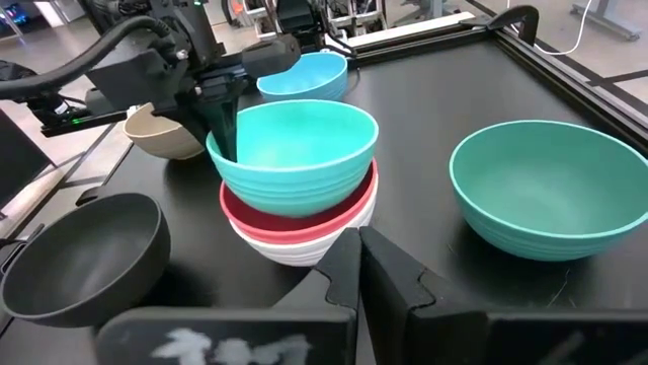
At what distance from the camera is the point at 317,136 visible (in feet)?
1.186

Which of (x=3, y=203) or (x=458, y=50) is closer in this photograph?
(x=458, y=50)

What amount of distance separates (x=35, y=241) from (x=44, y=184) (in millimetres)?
2959

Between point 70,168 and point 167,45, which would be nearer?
point 167,45

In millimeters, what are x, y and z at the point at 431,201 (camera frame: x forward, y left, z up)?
(378, -123, -19)

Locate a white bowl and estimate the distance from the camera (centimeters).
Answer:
(305, 246), 26.2 centimeters

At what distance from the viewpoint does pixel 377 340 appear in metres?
0.082

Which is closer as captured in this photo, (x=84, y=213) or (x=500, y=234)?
(x=500, y=234)

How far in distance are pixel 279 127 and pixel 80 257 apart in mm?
273

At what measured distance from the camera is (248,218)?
1.012 ft

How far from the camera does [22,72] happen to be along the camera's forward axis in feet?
2.183

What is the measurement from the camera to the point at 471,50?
651 millimetres

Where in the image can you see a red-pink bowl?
(299, 220)

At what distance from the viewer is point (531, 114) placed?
1.510 feet

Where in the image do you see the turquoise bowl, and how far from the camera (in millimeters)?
(295, 156), 365 millimeters

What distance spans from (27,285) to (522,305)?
1.517ft

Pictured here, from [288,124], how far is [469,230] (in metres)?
0.224

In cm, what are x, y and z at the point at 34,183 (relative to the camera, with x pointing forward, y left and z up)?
(263.4, 236.1, 1.8)

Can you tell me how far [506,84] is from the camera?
0.529 meters

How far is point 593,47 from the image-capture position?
2414 mm
